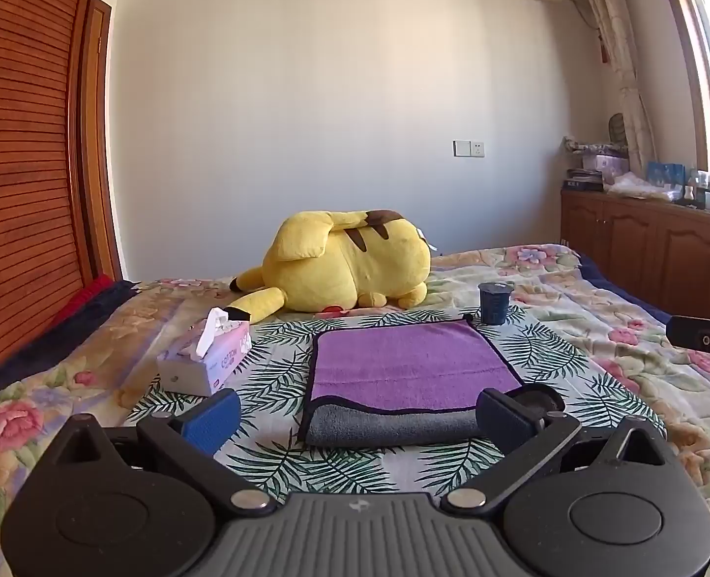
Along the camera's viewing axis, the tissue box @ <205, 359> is forty-five centimetres out.
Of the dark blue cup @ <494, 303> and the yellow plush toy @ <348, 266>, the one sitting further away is the yellow plush toy.
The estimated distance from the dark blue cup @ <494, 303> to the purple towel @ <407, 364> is twenty-three centimetres.
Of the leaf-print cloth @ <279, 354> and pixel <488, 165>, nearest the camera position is the leaf-print cloth @ <279, 354>.
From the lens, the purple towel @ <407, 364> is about fifty-two centimetres away.
